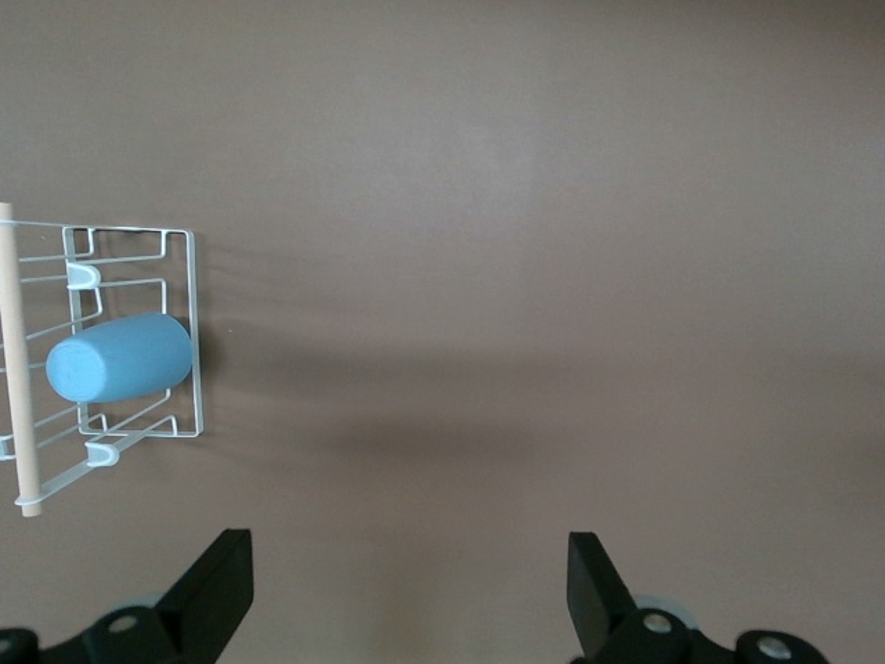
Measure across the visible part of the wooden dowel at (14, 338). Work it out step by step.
Actual size ≈ 25.3 cm
Edges: (3, 202), (30, 516)
Size in pixels = √((30 - 3)² + (516 - 202)²) = 315 px
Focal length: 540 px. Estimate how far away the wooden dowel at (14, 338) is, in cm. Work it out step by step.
Depth = focal length · actual size / size in pixels = 540 · 25.3 / 315 = 43.4 cm
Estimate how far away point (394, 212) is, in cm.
56.3
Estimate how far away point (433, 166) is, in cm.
55.5
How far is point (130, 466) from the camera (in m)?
0.62
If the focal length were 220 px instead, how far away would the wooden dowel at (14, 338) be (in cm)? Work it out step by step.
Depth = focal length · actual size / size in pixels = 220 · 25.3 / 315 = 17.7 cm
